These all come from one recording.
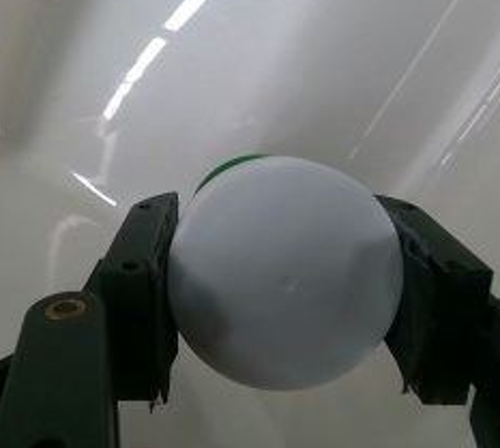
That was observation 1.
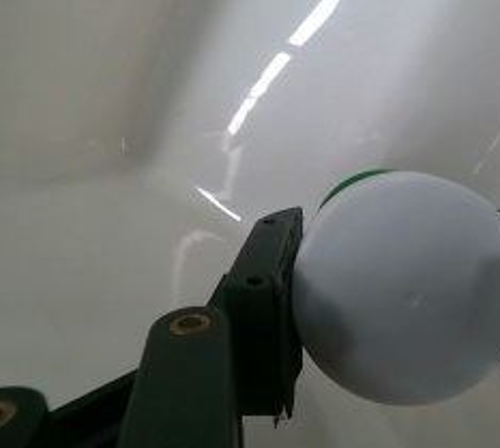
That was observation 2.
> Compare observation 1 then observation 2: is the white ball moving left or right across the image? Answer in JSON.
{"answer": "right"}
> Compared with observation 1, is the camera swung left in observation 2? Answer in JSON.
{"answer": "yes"}
